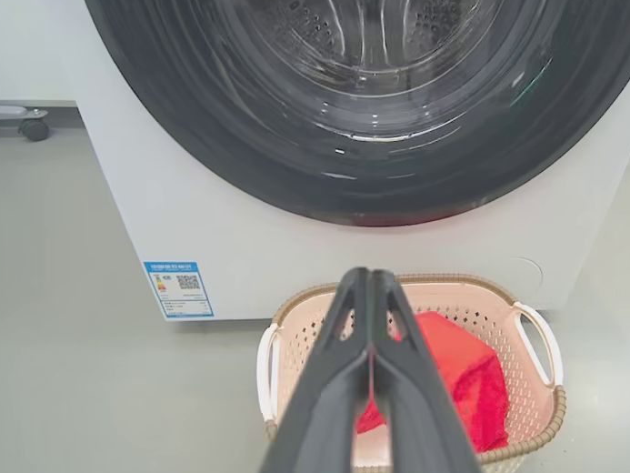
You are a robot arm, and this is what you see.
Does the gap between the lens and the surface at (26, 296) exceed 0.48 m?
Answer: Yes
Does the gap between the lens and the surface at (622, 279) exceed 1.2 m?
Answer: No
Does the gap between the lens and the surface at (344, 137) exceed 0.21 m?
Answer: Yes
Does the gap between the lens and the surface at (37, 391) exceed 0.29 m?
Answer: Yes
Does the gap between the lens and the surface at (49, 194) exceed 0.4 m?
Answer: Yes
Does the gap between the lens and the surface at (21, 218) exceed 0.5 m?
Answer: Yes
